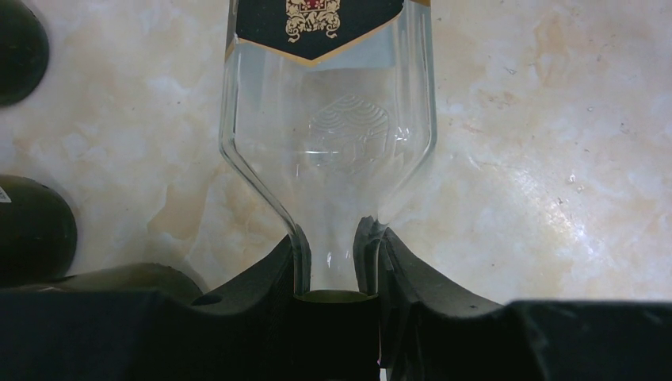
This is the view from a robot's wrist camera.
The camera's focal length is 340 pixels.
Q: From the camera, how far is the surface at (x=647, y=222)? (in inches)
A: 7.0 inches.
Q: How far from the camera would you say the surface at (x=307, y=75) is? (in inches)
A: That's 3.8 inches.
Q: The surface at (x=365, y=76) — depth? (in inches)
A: I'd estimate 3.8 inches.
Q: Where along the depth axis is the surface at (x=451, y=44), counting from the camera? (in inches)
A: The depth is 7.6 inches.
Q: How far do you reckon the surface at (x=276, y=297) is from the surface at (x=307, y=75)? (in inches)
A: roughly 2.4 inches
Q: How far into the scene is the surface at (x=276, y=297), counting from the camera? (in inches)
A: Approximately 3.1 inches.
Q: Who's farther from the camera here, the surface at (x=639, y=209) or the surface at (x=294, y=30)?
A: Farther: the surface at (x=639, y=209)
